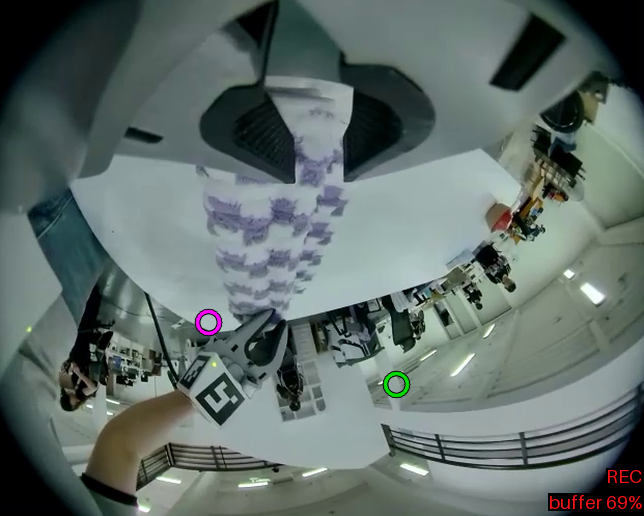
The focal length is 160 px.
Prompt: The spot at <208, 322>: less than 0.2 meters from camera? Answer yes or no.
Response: No.

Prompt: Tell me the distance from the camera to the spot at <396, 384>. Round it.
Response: Its depth is about 2.9 meters.

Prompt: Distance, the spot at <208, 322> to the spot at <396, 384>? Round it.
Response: The distance is about 4.2 meters.

